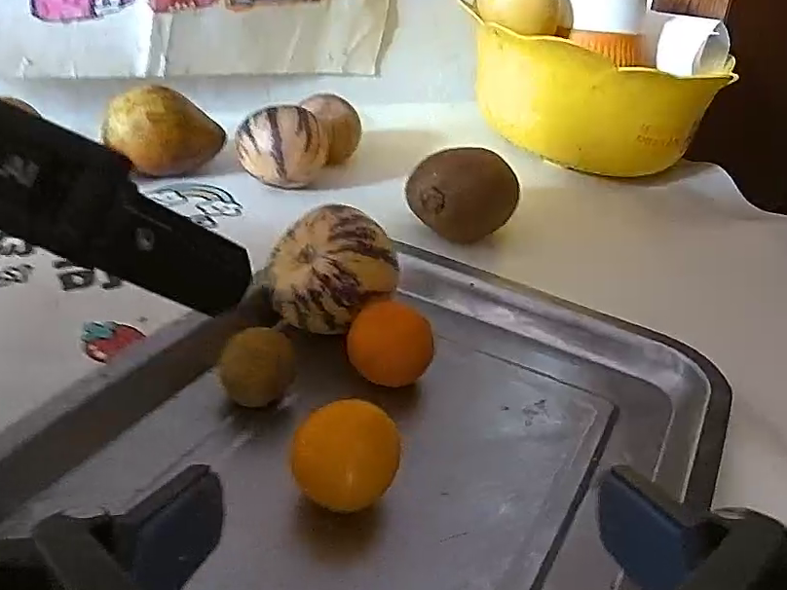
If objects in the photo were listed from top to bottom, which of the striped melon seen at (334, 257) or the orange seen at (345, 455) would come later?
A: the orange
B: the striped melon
A: the orange
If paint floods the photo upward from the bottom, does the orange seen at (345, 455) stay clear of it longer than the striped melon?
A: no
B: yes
A: no
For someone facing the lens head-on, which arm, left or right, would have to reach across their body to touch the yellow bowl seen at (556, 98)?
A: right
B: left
A: right
